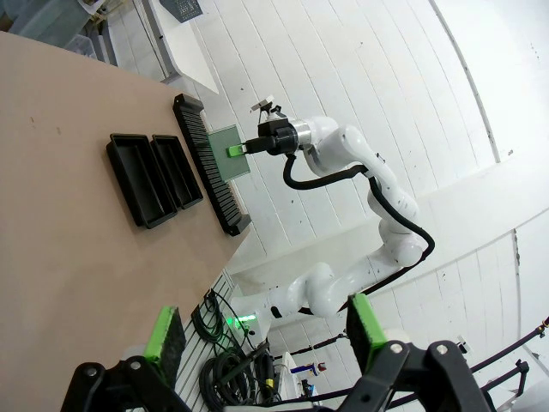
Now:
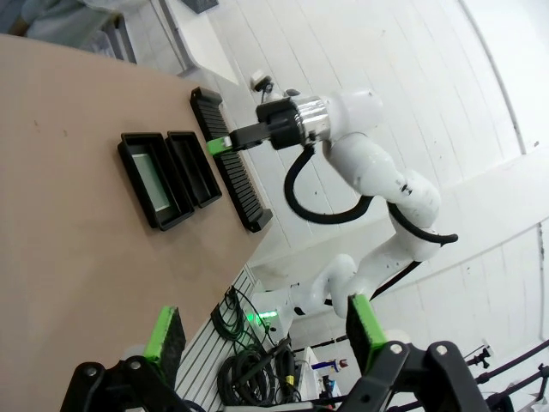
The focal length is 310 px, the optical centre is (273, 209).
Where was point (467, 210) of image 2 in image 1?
[441, 218]
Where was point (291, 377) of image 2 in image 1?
[270, 380]
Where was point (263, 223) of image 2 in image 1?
[242, 227]
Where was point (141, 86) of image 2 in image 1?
[128, 90]
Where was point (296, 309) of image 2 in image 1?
[275, 311]
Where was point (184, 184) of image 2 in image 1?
[168, 186]
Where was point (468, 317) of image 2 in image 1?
[445, 322]
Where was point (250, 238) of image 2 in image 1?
[229, 241]
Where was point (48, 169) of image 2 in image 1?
[42, 164]
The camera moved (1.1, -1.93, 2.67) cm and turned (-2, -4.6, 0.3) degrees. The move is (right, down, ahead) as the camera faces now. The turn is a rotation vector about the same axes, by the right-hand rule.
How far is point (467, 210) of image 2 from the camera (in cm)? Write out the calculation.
Same point in image 1: (441, 218)
Lens distortion: too large to triangulate
Depth by eye ~ 189.5 cm
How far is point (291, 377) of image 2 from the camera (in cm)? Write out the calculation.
Same point in image 1: (270, 380)
Lens distortion: too large to triangulate
Depth by eye ~ 106.2 cm
